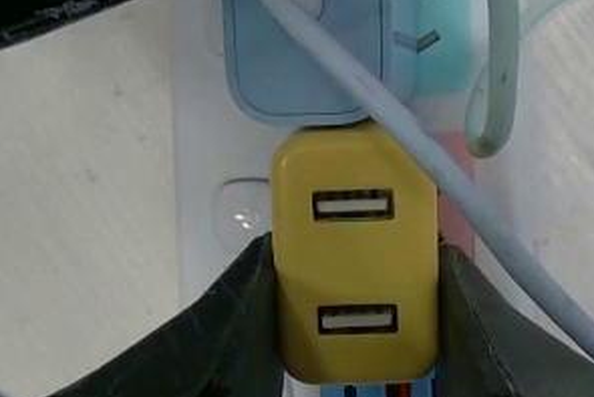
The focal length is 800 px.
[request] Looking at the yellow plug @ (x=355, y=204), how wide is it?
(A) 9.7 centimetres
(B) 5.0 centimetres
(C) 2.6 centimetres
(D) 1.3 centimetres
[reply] C
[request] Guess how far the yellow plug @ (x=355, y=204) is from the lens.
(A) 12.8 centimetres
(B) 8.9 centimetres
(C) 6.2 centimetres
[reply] A
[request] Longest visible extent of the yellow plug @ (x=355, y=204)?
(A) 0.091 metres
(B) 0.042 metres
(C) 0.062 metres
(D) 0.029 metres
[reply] B
